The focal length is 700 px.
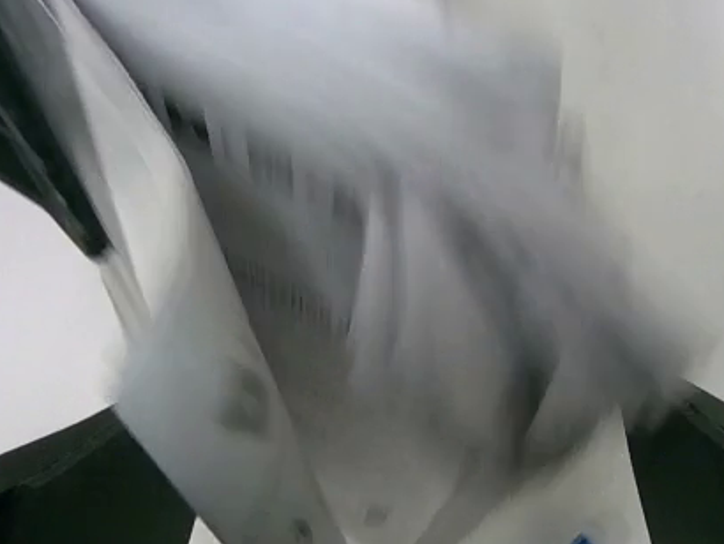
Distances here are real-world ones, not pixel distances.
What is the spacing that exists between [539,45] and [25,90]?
336mm

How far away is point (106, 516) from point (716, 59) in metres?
0.401

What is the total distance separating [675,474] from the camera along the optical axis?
110 mm

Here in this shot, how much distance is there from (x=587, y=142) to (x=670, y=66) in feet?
0.219

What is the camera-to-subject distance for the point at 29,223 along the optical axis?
1.988 ft

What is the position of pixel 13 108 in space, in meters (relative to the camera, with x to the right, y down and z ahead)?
(-0.090, -0.042, 0.192)

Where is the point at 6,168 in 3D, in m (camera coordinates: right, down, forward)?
(-0.105, -0.031, 0.221)

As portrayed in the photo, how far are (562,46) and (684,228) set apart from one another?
15.0 centimetres

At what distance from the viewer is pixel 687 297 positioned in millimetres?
340

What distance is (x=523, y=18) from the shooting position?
0.456m

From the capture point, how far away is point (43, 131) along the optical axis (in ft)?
0.633

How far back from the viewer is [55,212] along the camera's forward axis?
0.208m

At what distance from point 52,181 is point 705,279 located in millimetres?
296

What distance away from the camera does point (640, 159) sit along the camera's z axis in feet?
1.249

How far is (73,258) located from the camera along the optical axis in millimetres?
563

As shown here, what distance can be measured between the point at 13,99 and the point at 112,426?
0.116 m

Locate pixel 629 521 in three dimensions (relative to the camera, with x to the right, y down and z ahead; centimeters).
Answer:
(12.6, 11.8, 31.4)

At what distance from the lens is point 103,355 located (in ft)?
1.666

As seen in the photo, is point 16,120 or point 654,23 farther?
point 654,23
